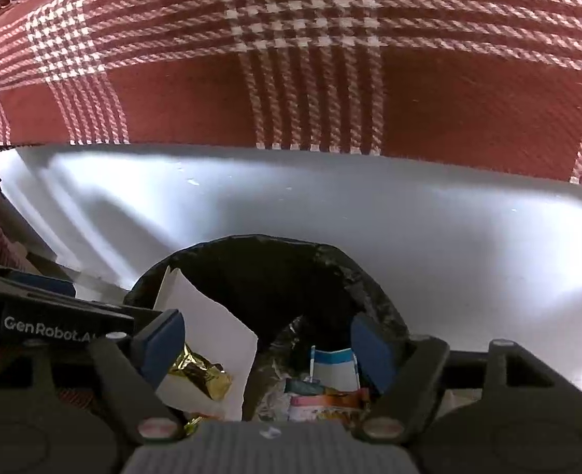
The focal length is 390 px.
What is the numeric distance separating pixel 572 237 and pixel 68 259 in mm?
980

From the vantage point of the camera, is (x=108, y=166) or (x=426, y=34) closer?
(x=426, y=34)

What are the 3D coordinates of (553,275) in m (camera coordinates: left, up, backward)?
(-0.266, -0.041, -0.325)

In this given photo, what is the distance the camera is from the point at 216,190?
0.416 metres

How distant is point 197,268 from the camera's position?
39.8 cm

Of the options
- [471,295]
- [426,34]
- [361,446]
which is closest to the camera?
[361,446]

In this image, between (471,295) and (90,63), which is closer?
(90,63)

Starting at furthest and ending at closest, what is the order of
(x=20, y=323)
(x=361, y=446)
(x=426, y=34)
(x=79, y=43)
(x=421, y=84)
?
(x=79, y=43), (x=421, y=84), (x=426, y=34), (x=20, y=323), (x=361, y=446)

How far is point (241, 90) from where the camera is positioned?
23.6 centimetres

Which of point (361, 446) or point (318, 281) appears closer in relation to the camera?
point (361, 446)

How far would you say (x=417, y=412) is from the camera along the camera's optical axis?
0.063 meters

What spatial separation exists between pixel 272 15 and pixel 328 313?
274 millimetres

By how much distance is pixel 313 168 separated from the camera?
0.341 metres

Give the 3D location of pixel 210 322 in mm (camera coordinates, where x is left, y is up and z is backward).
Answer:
(84, -89, -392)

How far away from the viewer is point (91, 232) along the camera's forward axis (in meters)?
0.648

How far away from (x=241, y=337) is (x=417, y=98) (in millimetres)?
298

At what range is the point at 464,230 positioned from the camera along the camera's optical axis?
0.328 m

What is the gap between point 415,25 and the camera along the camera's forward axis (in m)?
0.164

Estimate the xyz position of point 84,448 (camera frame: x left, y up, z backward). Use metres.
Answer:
(0.031, -0.033, -0.047)

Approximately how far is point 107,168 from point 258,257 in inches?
9.85

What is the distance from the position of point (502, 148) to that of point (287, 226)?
26.0 centimetres

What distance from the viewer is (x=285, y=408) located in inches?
13.62

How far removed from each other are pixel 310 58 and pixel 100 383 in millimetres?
193
